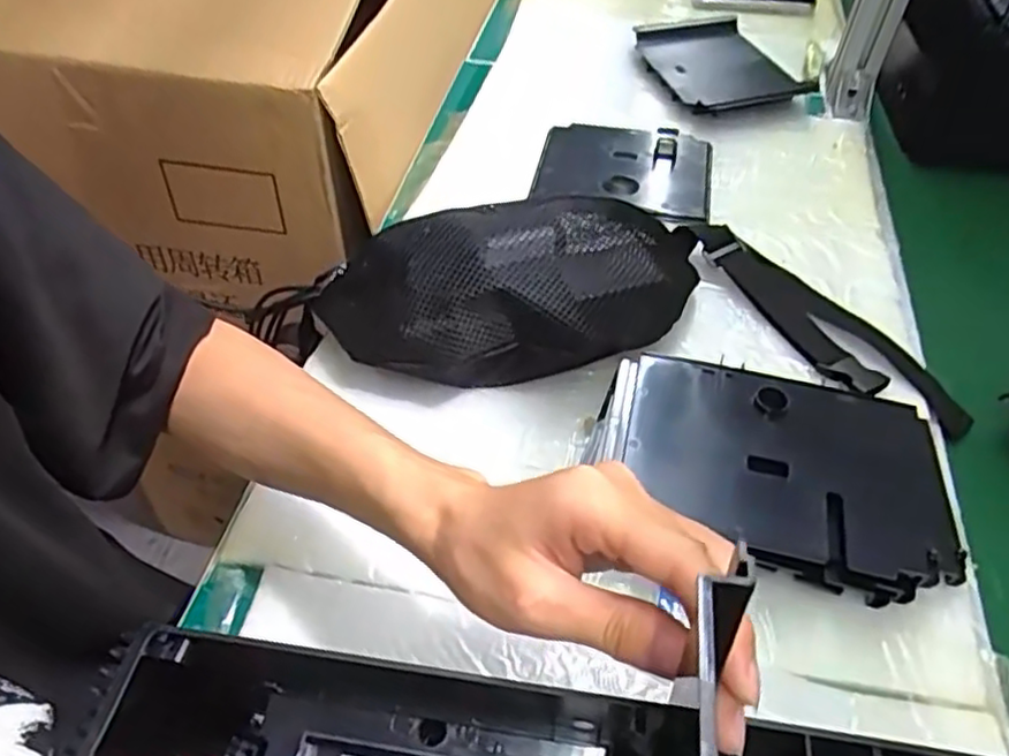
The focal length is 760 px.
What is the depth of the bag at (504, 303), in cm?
53.0
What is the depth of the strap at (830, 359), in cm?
56.4
